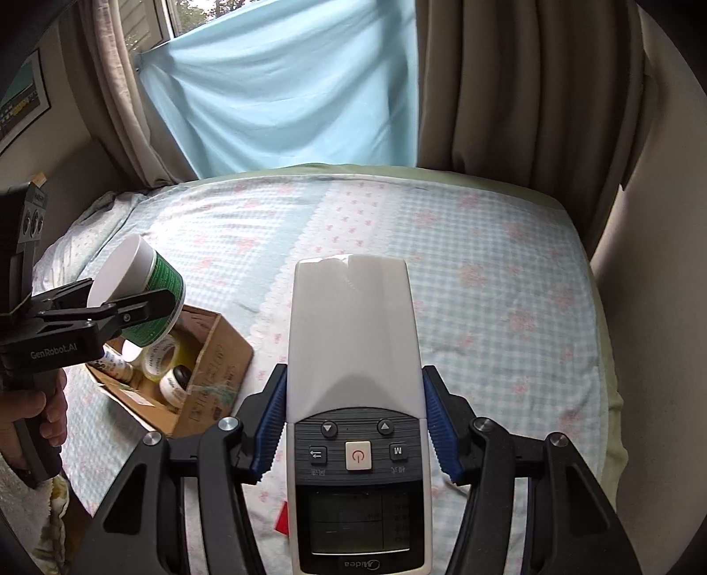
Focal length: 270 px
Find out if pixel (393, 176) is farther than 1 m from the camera No.
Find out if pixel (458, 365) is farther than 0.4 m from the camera No.
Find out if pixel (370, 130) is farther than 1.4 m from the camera No.
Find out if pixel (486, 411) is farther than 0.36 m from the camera No.
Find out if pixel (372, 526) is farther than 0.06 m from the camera Yes.
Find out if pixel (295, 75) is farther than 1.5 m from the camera No.
